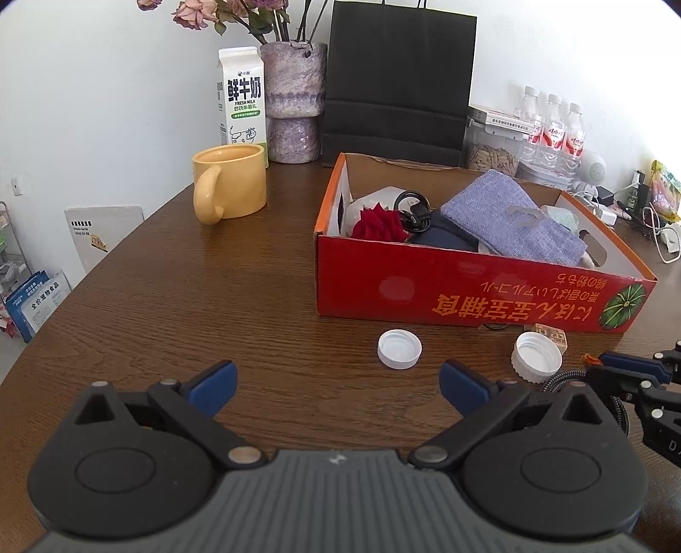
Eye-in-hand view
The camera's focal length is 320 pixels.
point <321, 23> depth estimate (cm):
47.7
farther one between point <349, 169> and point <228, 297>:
point <349, 169>
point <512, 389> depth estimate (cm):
8.4
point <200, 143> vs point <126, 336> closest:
point <126, 336>
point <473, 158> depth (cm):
52.0
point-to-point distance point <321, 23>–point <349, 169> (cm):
38.7
